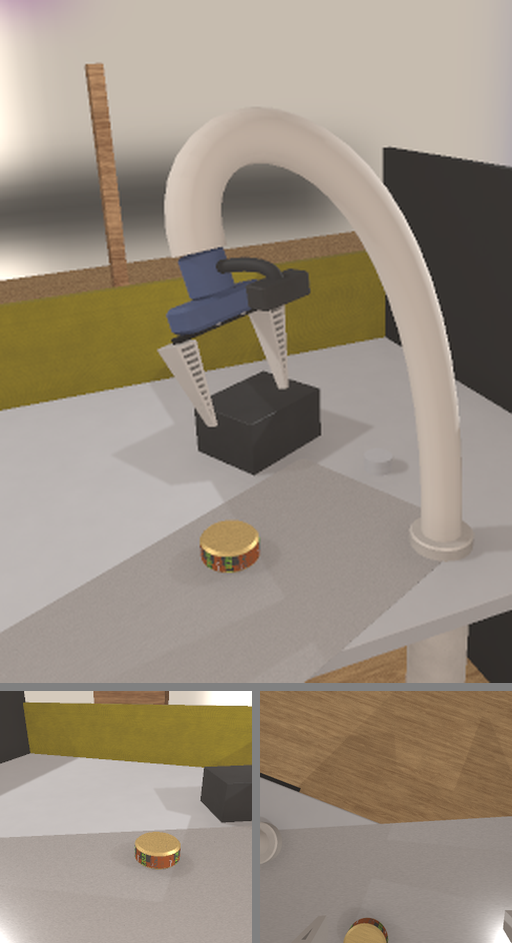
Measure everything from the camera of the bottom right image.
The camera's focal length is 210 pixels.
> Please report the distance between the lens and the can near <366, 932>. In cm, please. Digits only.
41.0
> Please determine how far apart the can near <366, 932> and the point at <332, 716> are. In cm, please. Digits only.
115.5
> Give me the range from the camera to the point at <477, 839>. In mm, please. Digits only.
431
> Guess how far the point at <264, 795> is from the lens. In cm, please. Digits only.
48.9
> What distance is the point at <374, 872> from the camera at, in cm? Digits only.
45.1
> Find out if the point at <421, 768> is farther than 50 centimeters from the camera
yes
